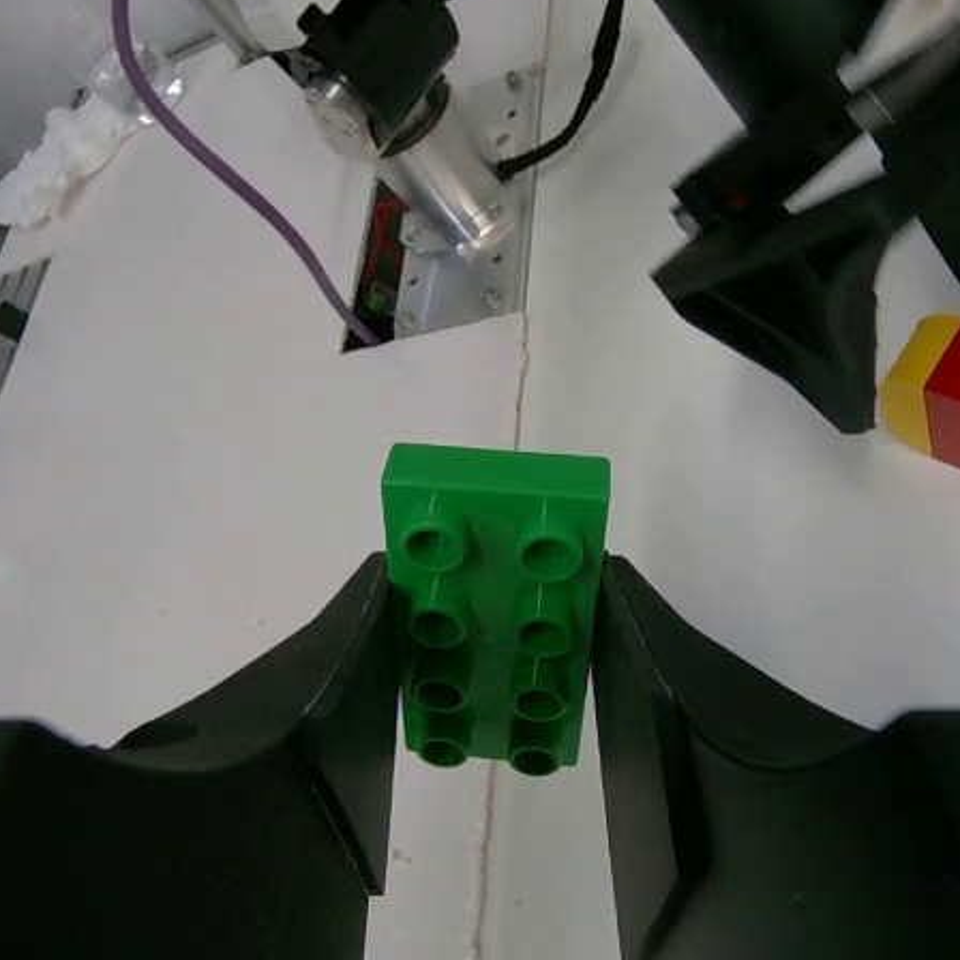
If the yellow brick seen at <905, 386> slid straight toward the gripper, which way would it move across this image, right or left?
left
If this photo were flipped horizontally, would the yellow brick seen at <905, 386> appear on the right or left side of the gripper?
left
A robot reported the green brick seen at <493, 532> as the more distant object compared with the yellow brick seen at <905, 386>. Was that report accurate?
no
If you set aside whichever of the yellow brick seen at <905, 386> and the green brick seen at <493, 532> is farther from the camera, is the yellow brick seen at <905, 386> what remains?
no
